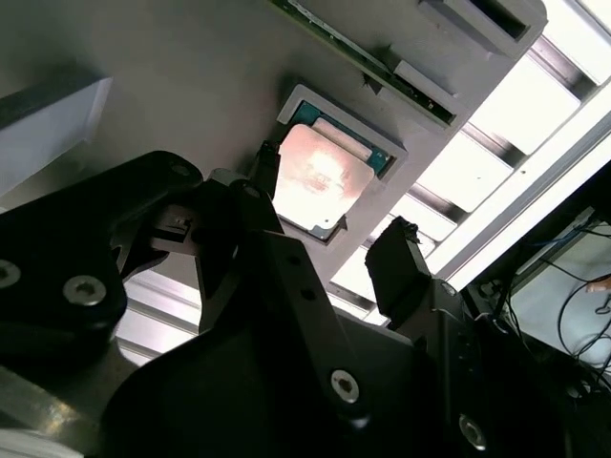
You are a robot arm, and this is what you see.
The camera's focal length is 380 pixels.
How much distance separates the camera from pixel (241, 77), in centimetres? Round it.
Around 16 cm.
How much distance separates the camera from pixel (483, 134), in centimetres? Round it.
Around 18 cm.
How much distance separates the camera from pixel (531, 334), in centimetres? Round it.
Around 131 cm.
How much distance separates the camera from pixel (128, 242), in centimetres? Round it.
Around 9 cm.
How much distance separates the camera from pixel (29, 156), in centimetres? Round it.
Around 13 cm.
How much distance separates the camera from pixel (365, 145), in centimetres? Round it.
Around 17 cm.
